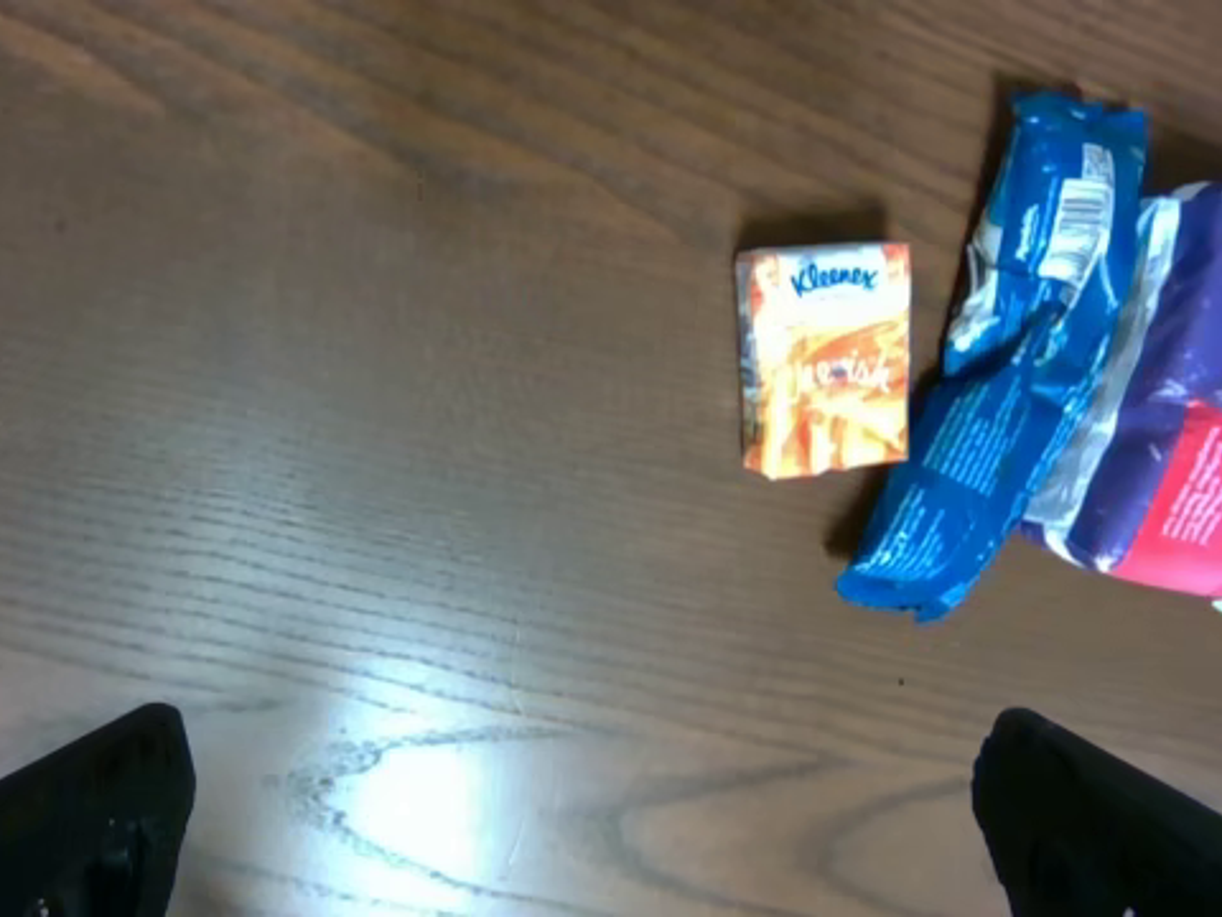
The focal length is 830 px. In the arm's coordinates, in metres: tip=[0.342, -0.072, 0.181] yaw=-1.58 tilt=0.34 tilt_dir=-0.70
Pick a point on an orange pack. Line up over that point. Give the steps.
Orange pack: pixel (823, 294)
Spot straight below the gripper: (453, 448)
Offset right in the picture ≈ 0.114 m
Offset up in the picture ≈ 0.052 m
Picture right, in the arm's axes = (cos(yaw), sin(yaw)) = (cos(-1.58), sin(-1.58)) = (-0.009, -1.000)
Picture up, in the arm's axes = (-sin(yaw), cos(yaw)) = (1.000, -0.009)
Move = offset right * picture right + offset up * picture up = 0.114 * (-0.009, -1.000) + 0.052 * (1.000, -0.009) = (0.051, -0.114) m
New position = tip + move = (0.342, -0.072) + (0.051, -0.114) = (0.393, -0.186) m
Length of the move = sqrt(0.051^2 + (-0.114)^2) = 0.125 m
Lined up before moving (within 0.02 m)? 0.125 >= 0.02, so no
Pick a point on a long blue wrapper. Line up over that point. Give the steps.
Long blue wrapper: pixel (1057, 233)
Spot straight below the gripper: (453, 448)
Offset right in the picture ≈ 0.194 m
Offset up in the picture ≈ 0.072 m
Picture right, in the arm's axes = (cos(yaw), sin(yaw)) = (cos(-1.58), sin(-1.58)) = (-0.009, -1.000)
Picture up, in the arm's axes = (-sin(yaw), cos(yaw)) = (1.000, -0.009)
Move = offset right * picture right + offset up * picture up = 0.194 * (-0.009, -1.000) + 0.072 * (1.000, -0.009) = (0.070, -0.195) m
New position = tip + move = (0.342, -0.072) + (0.070, -0.195) = (0.412, -0.267) m
Length of the move = sqrt(0.070^2 + (-0.195)^2) = 0.207 m
Lined up before moving (within 0.02 m)? 0.207 >= 0.02, so no
